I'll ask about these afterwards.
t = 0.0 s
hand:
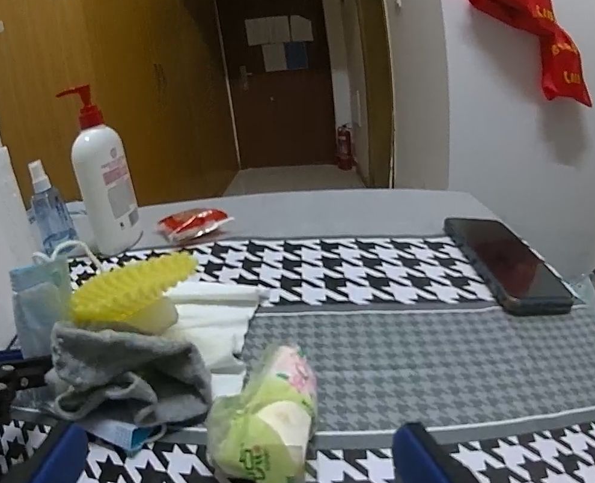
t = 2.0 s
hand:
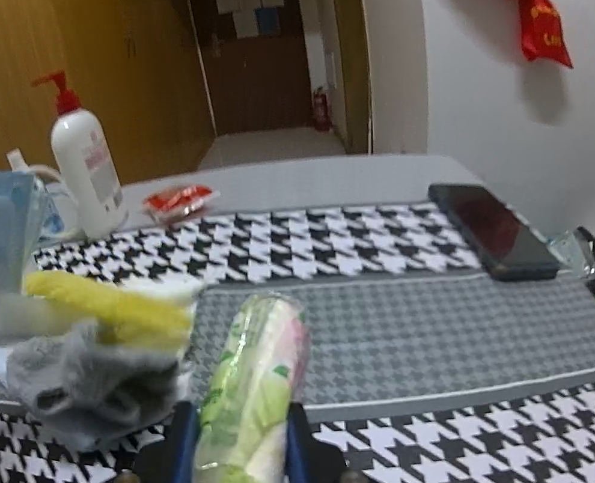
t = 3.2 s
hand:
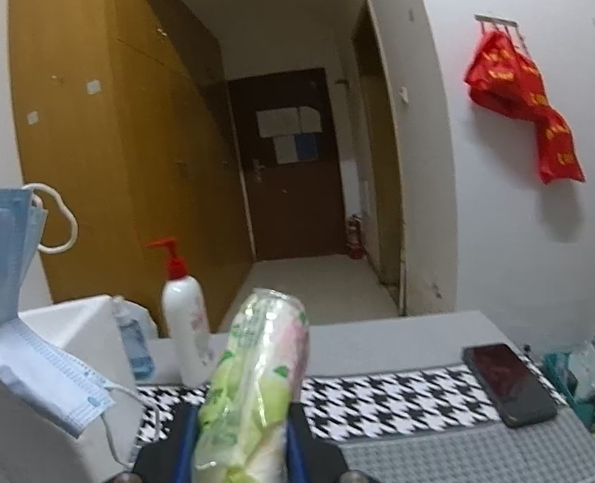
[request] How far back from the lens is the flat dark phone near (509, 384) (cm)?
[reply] 36.5 cm
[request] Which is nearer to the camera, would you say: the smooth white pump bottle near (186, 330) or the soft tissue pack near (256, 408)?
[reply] the soft tissue pack
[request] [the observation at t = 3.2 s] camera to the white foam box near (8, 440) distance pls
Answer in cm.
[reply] 20.4 cm
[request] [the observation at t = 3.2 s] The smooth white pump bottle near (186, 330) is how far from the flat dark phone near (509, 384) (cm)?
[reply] 40.8 cm
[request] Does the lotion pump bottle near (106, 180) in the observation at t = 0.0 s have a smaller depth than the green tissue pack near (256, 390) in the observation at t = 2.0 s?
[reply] no
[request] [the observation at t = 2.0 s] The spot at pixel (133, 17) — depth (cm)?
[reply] 174.6 cm
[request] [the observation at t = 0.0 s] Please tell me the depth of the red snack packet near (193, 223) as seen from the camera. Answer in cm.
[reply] 38.0 cm
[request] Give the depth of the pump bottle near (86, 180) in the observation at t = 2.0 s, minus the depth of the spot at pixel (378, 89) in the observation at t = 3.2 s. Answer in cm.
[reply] -224.9 cm
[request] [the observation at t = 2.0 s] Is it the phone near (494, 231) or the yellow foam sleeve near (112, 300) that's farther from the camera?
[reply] the phone
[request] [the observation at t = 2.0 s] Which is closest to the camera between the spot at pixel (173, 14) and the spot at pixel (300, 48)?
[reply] the spot at pixel (173, 14)
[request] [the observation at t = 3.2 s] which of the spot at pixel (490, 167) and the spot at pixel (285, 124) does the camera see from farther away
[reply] the spot at pixel (285, 124)
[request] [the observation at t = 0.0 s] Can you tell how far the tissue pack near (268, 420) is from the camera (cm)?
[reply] 12.7 cm
